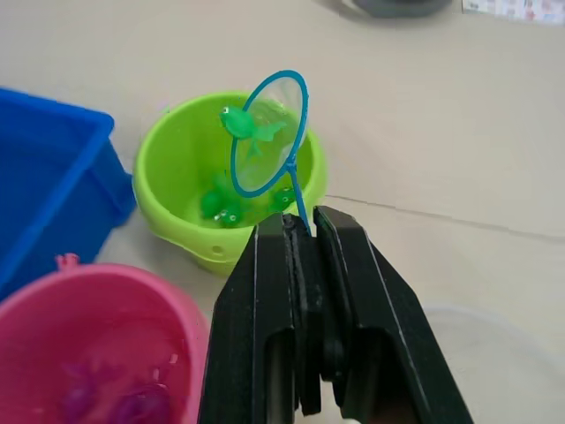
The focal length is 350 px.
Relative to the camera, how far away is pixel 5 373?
0.169 meters

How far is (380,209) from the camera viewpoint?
310mm

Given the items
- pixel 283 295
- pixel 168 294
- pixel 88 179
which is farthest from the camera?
pixel 88 179

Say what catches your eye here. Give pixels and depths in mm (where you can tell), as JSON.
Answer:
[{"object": "green bucket", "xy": [167, 191]}, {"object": "green fish", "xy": [240, 121], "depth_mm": 199}, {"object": "net", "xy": [269, 132]}]

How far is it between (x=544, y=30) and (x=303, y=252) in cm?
60.3

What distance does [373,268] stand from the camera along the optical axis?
0.065 m

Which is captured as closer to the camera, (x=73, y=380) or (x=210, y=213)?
(x=73, y=380)

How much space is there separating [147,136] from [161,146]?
0.013 m

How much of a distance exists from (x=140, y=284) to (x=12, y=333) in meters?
0.065

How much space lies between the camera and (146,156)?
21.9cm

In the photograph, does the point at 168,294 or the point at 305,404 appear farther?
the point at 168,294

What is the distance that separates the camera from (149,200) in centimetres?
20.6

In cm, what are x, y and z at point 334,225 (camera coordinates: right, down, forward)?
(1.1, 0.3, 7.4)

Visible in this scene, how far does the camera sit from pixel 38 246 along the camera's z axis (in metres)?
0.200

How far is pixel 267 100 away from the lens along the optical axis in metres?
0.208

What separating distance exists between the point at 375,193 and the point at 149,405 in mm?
242

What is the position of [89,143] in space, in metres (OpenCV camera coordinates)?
(-0.131, -0.045, 0.232)

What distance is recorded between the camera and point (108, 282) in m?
0.175
